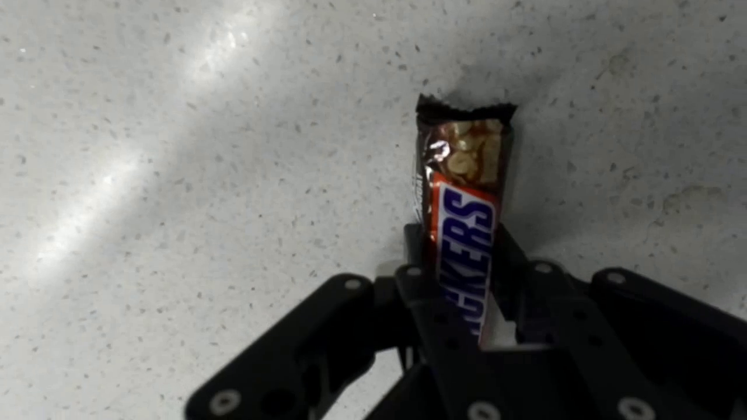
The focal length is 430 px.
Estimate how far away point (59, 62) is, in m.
0.162
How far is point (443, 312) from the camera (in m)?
0.099
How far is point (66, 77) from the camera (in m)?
0.164
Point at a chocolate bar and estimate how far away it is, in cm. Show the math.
Pixel: (465, 137)
Edges: (418, 212), (498, 220)
Span in pixels = sqrt((498 - 418)**2 + (220 - 212)**2) = 80 px
True span ~ 2.7 cm
Distance from the camera = focal length * true span / span in pixels = 430 * 2.7 / 80 = 14.5 cm
